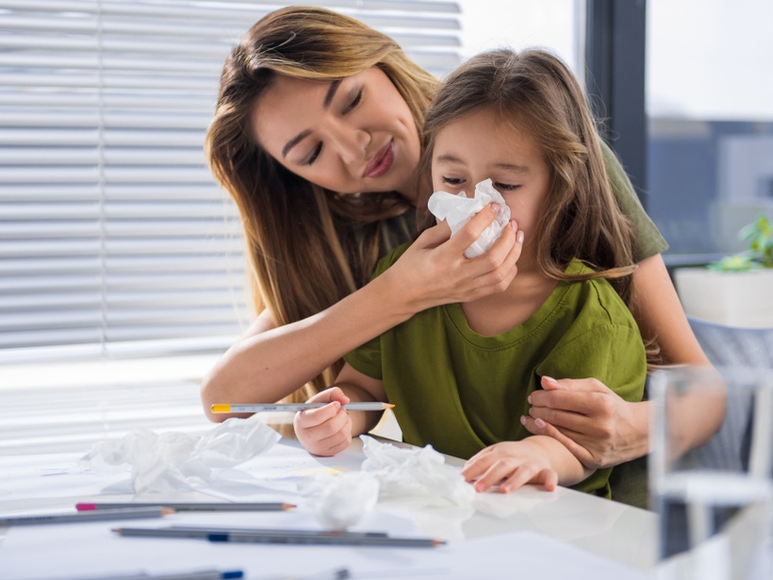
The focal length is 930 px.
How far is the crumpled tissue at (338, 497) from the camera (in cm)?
75.6
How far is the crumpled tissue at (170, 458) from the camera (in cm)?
97.1
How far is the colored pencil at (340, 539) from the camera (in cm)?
71.9
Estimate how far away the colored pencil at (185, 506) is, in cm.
81.9
